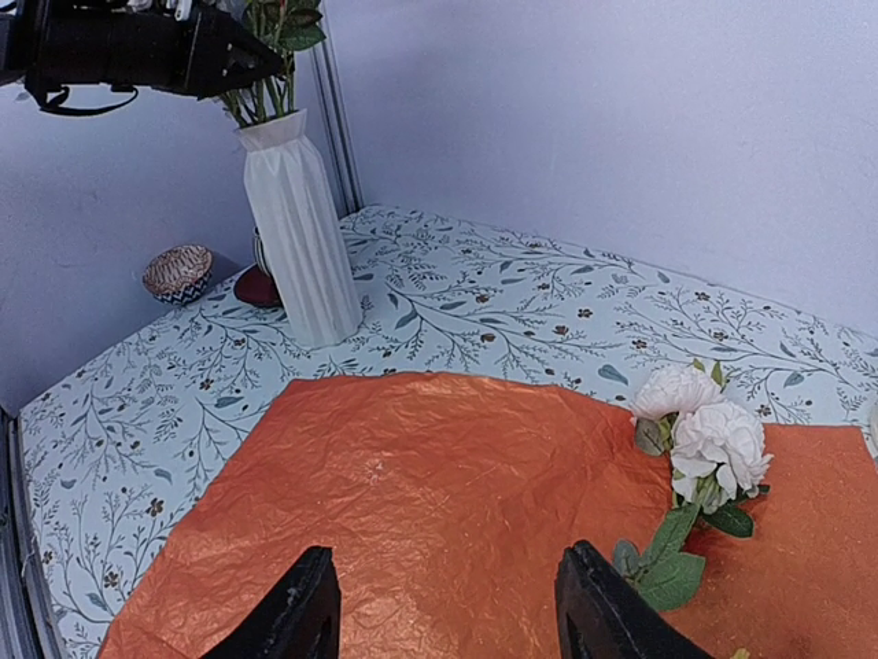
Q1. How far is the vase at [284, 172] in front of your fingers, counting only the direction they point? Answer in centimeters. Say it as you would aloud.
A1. Thirty-five centimetres.

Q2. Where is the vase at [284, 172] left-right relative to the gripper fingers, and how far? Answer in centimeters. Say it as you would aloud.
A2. Left by fourteen centimetres.

